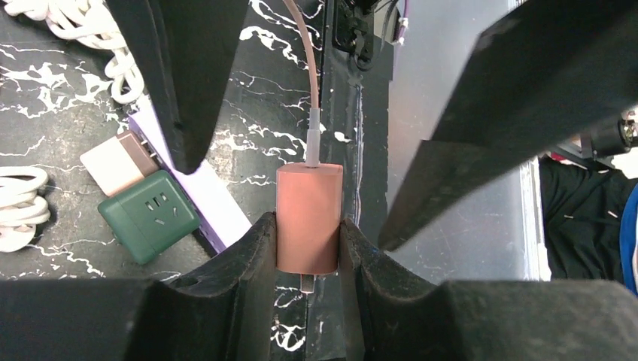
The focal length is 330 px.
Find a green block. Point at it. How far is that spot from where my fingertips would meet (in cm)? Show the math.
Where the fingertips would meet: pixel (307, 222), depth ≈ 14.9 cm
Green block: pixel (149, 214), depth ≈ 25.2 cm
Ahead = object depth - fingertip depth = 25.2 - 14.9 = 10.3 cm
Right of the fingertips ≈ -12.5 cm
Down from the fingertips ≈ 0.7 cm
Straight-line distance = √(ahead² + right² + down²) = √(10.3² + (-12.5)² + 0.7²) = 16.2 cm
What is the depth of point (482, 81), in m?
0.078
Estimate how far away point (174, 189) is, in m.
0.265
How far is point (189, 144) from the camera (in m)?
0.101
